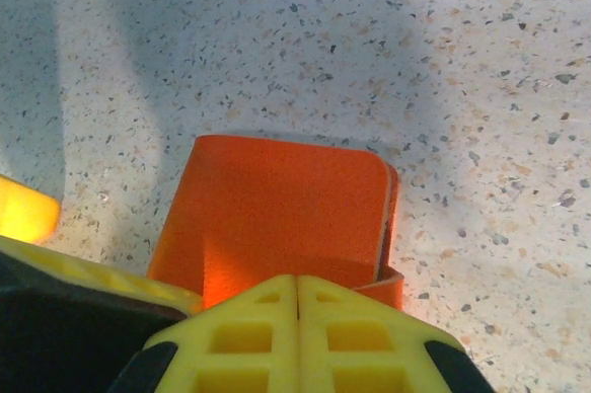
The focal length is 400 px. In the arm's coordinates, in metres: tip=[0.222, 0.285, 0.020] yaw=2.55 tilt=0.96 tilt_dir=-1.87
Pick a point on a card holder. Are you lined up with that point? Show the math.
Card holder: at (282, 206)
Where the gripper would land if lowered vertically: (325, 307)
Offset right in the picture: about -0.006 m
Offset up in the picture: about 0.025 m
Picture right, in the arm's axes = (cos(yaw), sin(yaw)) = (cos(2.55), sin(2.55)) = (-0.830, 0.558)
Picture up, in the arm's axes = (-sin(yaw), cos(yaw)) = (-0.558, -0.830)
Move = offset right * picture right + offset up * picture up = -0.006 * (-0.830, 0.558) + 0.025 * (-0.558, -0.830) = (-0.009, -0.024) m
New position = tip + move = (0.222, 0.285) + (-0.009, -0.024) = (0.213, 0.261) m
Length of the move = sqrt((-0.009)^2 + (-0.024)^2) = 0.026 m
Lined up (within 0.02 m)? 0.026 >= 0.02, so no
